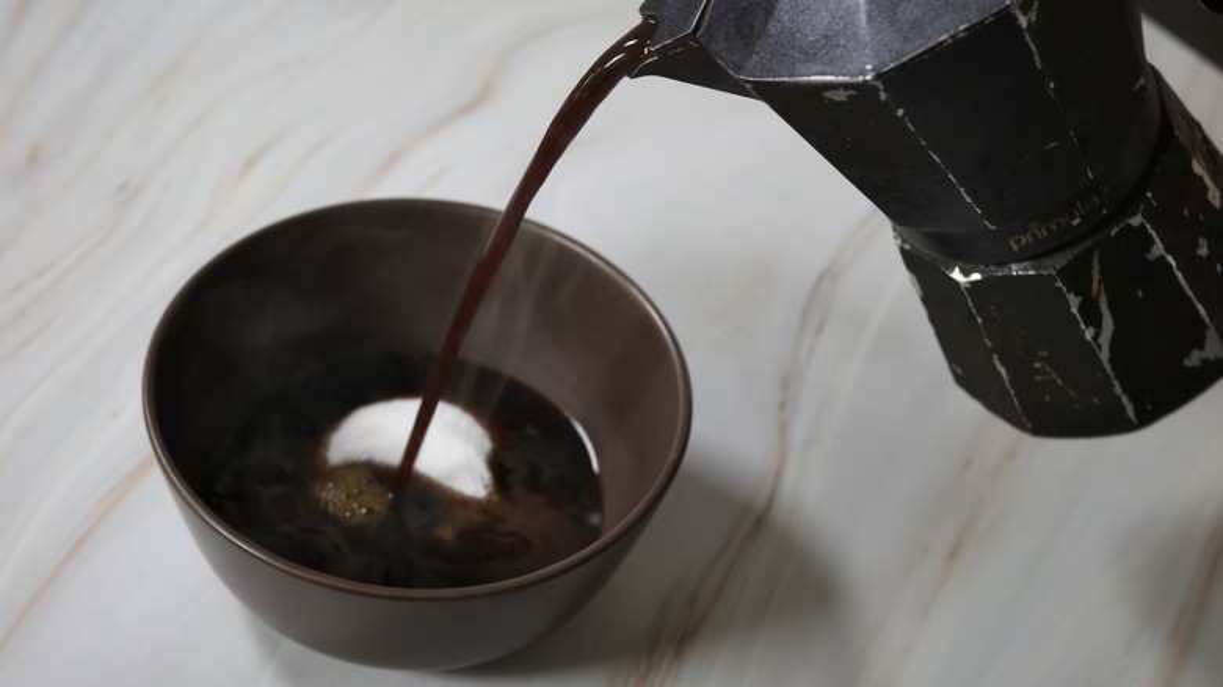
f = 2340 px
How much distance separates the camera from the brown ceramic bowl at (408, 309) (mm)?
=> 636 mm
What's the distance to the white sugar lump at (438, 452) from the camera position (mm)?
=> 617 mm
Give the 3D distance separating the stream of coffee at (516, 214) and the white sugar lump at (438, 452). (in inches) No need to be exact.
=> 3 in
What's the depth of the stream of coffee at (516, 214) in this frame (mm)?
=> 578 mm
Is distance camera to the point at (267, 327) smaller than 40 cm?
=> No
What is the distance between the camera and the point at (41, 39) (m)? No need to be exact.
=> 0.71 m
